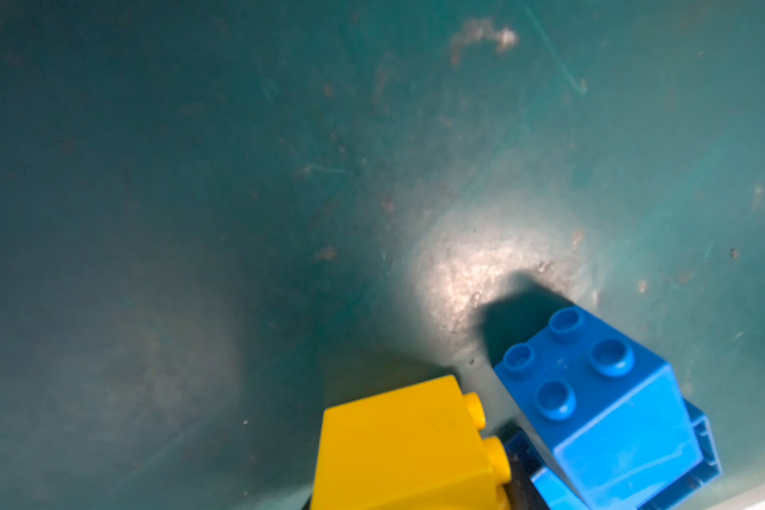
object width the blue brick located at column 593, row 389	32 millimetres.
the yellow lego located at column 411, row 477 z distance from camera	65 millimetres.
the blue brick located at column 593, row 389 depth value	74 millimetres.
